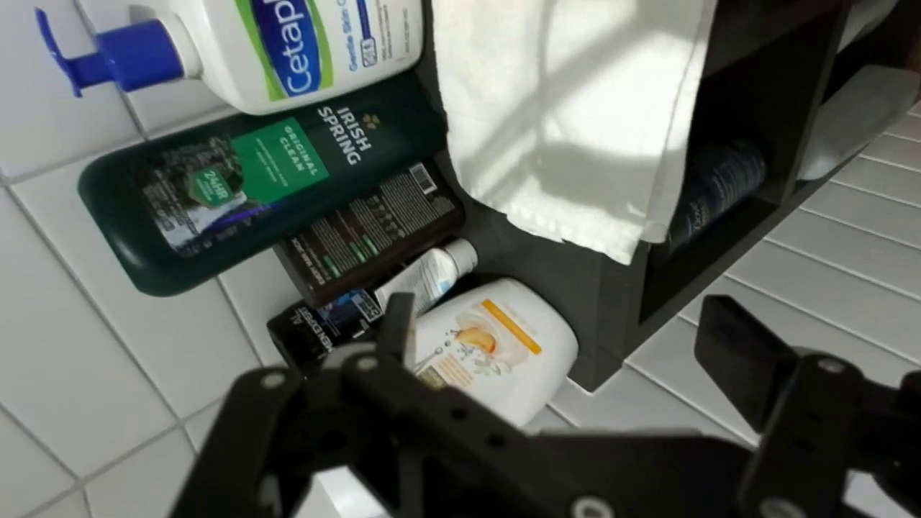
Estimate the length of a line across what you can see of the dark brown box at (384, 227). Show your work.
True size: about 13.4 cm
Opposite edges: (294, 284), (443, 190)
Size in the image = sqrt((443 - 294)^2 + (284 - 190)^2) = 176 px
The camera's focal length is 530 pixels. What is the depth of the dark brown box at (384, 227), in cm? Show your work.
Depth = focal length * true size / size in the image = 530 * 13.4 / 176 = 40.4 cm
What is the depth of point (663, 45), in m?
0.229
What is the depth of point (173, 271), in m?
0.288
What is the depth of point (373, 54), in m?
0.337
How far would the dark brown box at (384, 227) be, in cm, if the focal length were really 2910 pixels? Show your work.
Depth = focal length * true size / size in the image = 2910 * 13.4 / 176 = 221.6 cm
